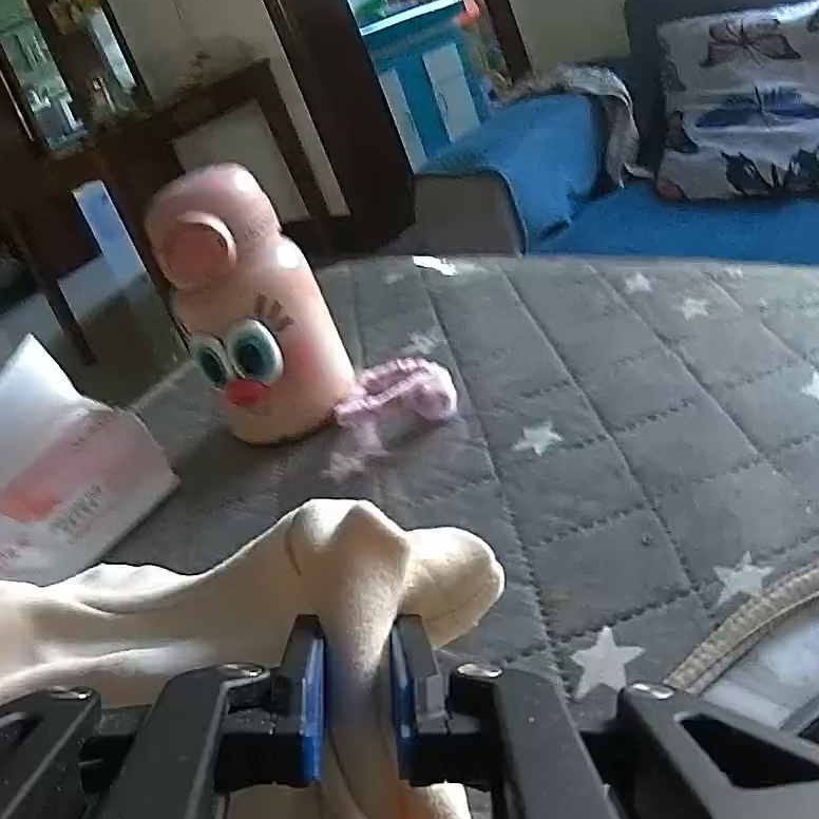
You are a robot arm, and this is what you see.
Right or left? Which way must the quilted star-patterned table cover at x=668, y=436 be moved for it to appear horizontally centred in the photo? left
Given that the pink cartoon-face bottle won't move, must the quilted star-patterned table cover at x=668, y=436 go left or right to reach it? left
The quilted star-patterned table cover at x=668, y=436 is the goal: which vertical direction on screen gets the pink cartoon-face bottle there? down
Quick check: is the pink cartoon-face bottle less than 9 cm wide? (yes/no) yes
